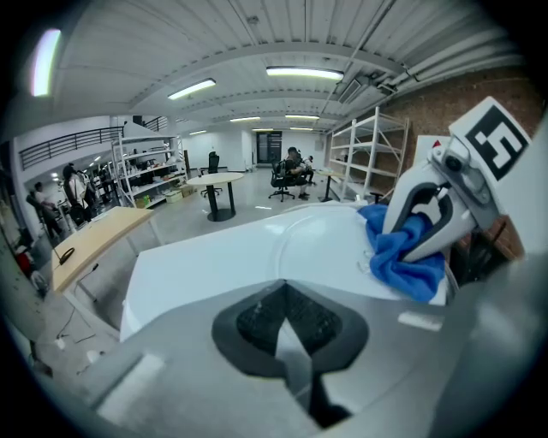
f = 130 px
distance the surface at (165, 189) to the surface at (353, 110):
631 centimeters
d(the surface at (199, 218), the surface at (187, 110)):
370 centimeters
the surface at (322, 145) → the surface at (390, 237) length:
597 centimeters
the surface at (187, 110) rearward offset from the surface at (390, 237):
271 centimeters
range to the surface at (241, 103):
324 centimeters
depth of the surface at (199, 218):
223 centimeters
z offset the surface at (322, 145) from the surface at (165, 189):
182 centimeters
